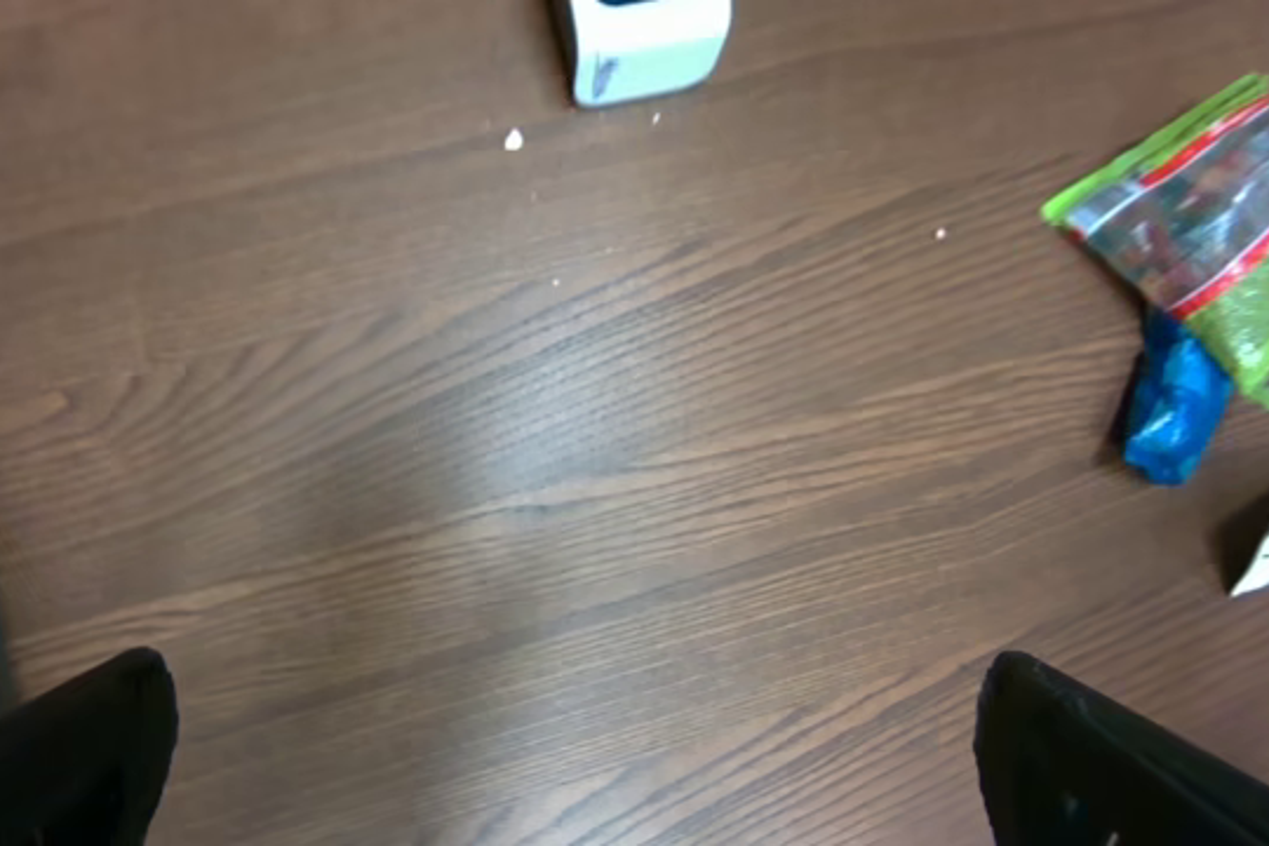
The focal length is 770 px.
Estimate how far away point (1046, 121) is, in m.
0.50
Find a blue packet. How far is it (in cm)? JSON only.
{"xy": [1180, 398], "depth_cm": 45.9}
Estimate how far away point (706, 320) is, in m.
0.46
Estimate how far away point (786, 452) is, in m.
0.46
